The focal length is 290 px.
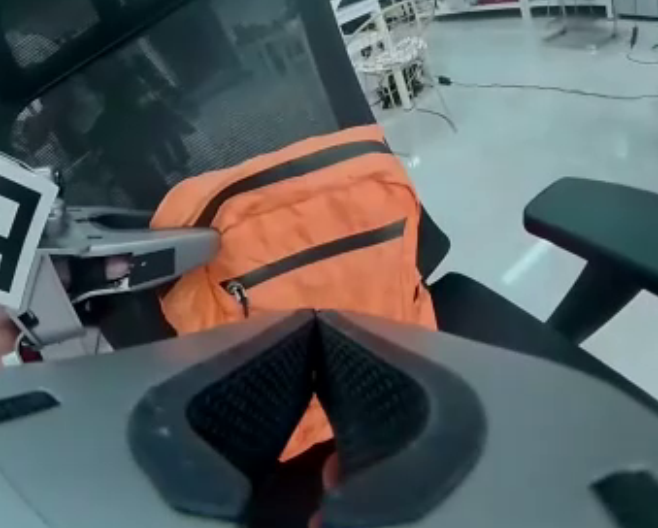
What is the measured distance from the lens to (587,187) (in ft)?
0.730

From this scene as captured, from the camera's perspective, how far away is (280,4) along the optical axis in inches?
10.85

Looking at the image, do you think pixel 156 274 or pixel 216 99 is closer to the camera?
pixel 156 274

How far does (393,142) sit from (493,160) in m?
0.624

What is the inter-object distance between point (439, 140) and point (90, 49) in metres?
1.600

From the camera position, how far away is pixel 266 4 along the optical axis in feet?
0.894

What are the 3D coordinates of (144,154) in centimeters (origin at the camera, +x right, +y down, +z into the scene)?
(-24.0, -12.8, 32.2)

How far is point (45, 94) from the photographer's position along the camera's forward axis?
240 millimetres

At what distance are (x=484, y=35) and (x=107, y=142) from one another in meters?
3.472

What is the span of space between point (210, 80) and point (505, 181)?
48.32 inches

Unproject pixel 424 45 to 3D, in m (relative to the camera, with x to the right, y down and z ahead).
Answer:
(0.514, -1.078, 1.194)

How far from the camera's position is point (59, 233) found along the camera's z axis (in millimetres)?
143

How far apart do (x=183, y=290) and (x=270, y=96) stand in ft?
0.856

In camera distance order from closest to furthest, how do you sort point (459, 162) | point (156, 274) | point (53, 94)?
point (156, 274), point (53, 94), point (459, 162)

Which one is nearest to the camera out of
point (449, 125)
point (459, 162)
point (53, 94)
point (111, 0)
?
point (111, 0)

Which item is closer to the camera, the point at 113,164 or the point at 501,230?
the point at 113,164

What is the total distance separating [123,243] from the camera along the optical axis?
6.17 inches

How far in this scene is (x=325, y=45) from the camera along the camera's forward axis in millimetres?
301

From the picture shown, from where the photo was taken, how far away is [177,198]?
20.7 centimetres

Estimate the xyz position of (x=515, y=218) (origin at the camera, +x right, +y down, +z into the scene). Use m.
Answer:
(0.701, -0.136, 1.017)

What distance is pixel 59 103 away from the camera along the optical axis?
254 mm

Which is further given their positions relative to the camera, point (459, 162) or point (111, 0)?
point (459, 162)

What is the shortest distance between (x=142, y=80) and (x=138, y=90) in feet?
0.045
